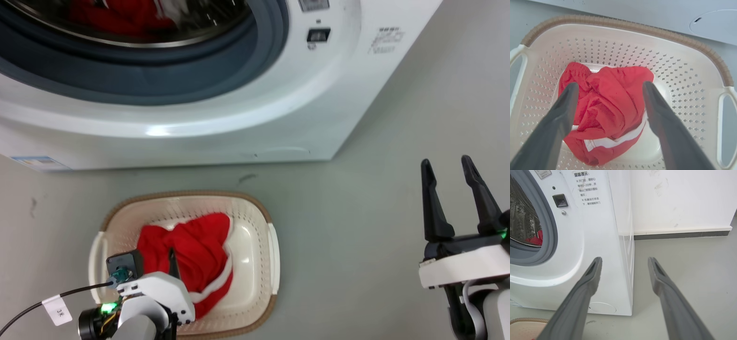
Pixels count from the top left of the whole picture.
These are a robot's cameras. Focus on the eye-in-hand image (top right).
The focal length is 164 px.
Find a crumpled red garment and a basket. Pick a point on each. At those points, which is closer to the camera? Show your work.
Crumpled red garment: at (605, 107), depth ≈ 27.0 cm
Basket: at (634, 33), depth ≈ 23.7 cm
Depths: 23.7 < 27.0
Answer: basket
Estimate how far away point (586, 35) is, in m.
0.253
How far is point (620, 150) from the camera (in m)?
0.306
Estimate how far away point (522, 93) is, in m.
0.228
